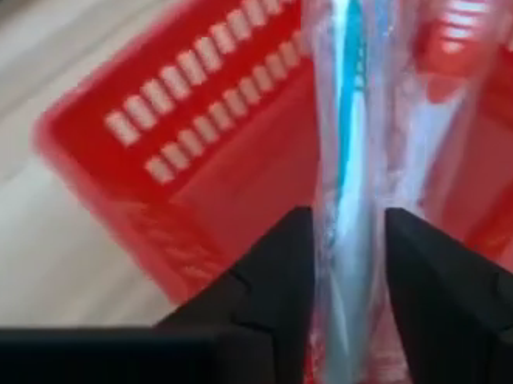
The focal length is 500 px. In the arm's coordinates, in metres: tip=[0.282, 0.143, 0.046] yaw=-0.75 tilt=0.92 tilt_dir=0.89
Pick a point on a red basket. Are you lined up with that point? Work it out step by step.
Red basket: at (192, 128)
Going straight down, the gripper lands at: (351, 234)
Gap right in the picture ≈ -0.050 m
Gap up in the picture ≈ 0.053 m
Picture right, in the arm's axes = (cos(yaw), sin(yaw)) = (cos(-0.75), sin(-0.75)) = (0.732, -0.682)
Picture up, in the arm's axes = (-sin(yaw), cos(yaw)) = (0.682, 0.732)
Move = gap right · picture right + gap up · picture up = -0.050 · (0.732, -0.682) + 0.053 · (0.682, 0.732) = (0.000, 0.073) m
Target = tip + move = (0.282, 0.143) + (0.000, 0.073) = (0.282, 0.216) m
Distance to move = √(0.000² + 0.073²) = 0.073 m
Lined up (within 0.02 m)? 0.073 ≥ 0.02, so no
